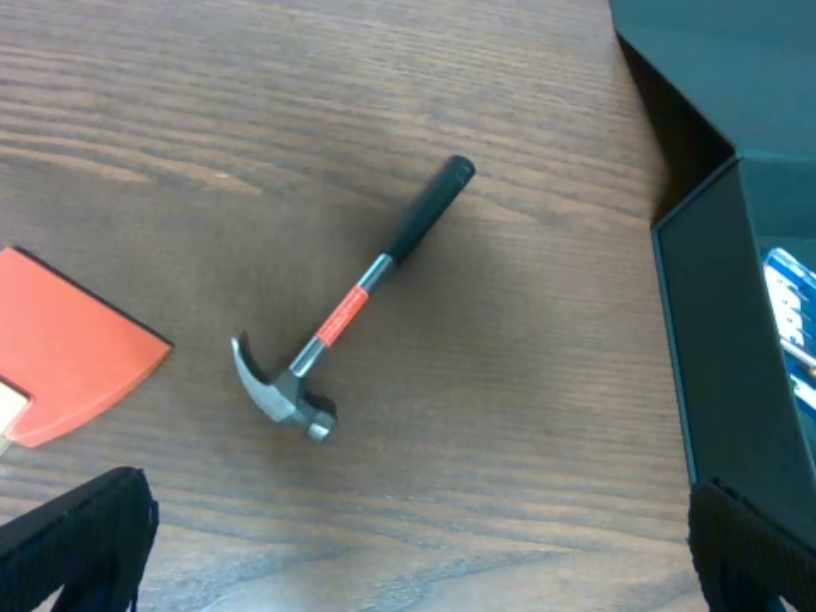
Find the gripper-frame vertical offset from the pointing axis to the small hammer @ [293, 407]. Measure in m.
Down 0.084m
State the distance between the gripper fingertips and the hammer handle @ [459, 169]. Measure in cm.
Roughly 26.2cm
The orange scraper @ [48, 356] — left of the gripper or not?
Yep
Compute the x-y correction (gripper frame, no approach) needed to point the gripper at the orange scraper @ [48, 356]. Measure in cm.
Left 17.5cm, then down 6.1cm
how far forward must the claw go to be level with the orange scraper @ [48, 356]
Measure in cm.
Roughly 14.9cm
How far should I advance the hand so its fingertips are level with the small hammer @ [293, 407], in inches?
Roughly 5.6in
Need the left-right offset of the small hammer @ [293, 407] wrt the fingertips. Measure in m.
Left 0.061m
